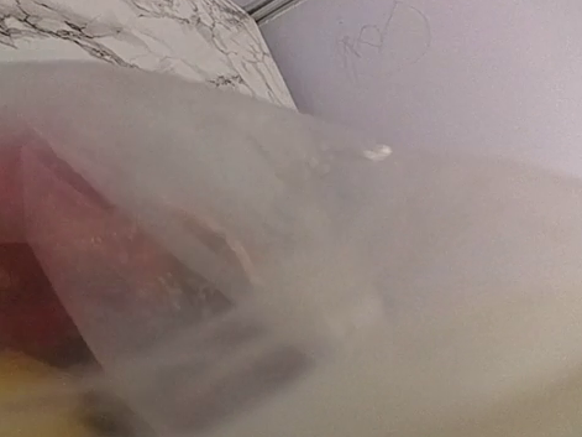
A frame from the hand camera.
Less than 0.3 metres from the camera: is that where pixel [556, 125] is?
no
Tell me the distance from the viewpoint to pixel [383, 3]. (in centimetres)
61.8 centimetres
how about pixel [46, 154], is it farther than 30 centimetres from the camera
no
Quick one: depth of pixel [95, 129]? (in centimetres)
21.5 centimetres
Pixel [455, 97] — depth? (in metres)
0.591 metres
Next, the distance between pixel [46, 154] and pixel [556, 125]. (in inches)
25.4 inches
